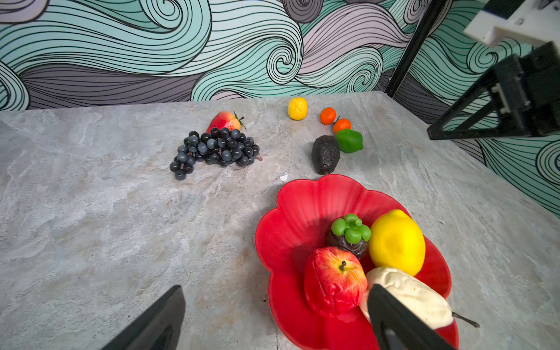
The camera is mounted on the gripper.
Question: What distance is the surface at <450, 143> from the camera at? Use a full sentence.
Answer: The z-distance from the camera to the surface at <450, 143> is 0.575 metres.

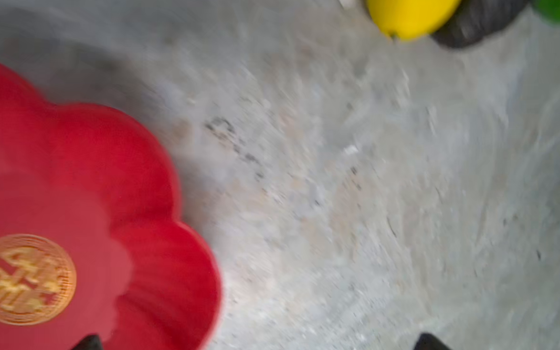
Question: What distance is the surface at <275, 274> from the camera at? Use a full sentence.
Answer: The z-distance from the camera to the surface at <275, 274> is 0.264 metres.

